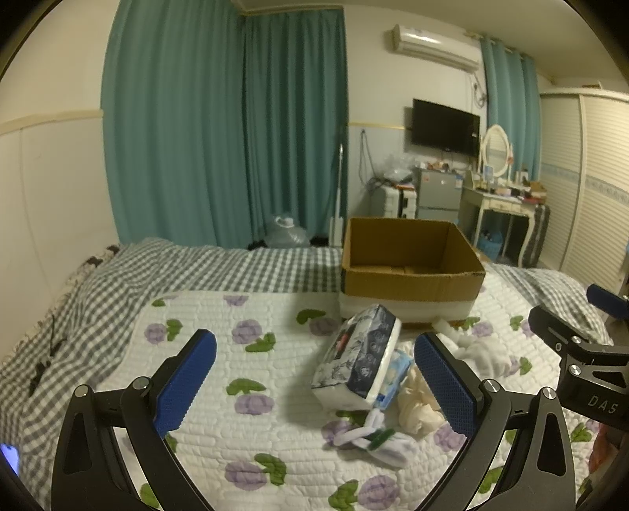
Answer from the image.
Looking at this photo, is the surface at column 317, row 72 or the surface at column 173, row 420 farther from where the picture was taken?

The surface at column 317, row 72.

Which sits closer to the camera, the surface at column 203, row 81 or the surface at column 373, row 229, in this frame?

The surface at column 373, row 229.

What's the depth of the surface at column 479, row 201 in this frame? In inches, please.

64.6 inches.

What's the depth to the surface at column 146, row 321? In inches, please.

13.5 inches.

